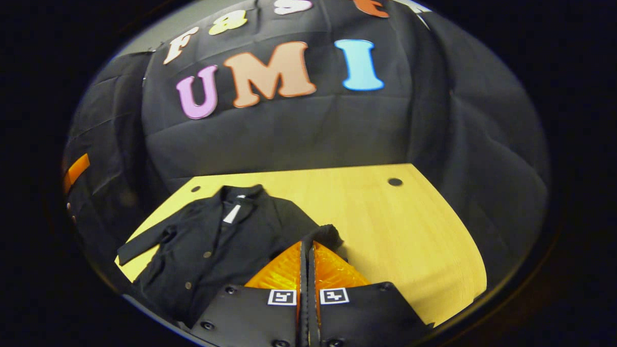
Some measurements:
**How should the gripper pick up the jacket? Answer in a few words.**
Gently pinch the fabric and lift slowly.

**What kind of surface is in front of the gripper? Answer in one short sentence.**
It is a light wood-coloured tabletop with dark cloth hanging behind it.

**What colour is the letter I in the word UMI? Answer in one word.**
Blue

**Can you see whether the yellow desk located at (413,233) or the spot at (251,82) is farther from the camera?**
My answer is the spot at (251,82).

